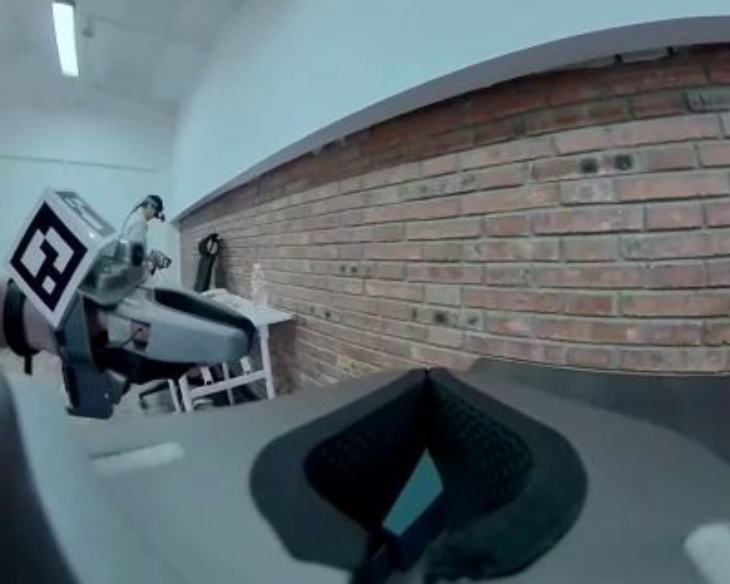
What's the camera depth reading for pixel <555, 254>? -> 487 millimetres or so.
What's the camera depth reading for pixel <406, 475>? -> 101 millimetres or so.
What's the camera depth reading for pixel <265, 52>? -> 1062 millimetres or so.
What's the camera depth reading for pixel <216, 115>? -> 1610 millimetres or so.
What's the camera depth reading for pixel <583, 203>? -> 423 millimetres or so.
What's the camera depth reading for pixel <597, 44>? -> 258 millimetres or so.
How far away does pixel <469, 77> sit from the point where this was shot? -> Roughly 456 millimetres.
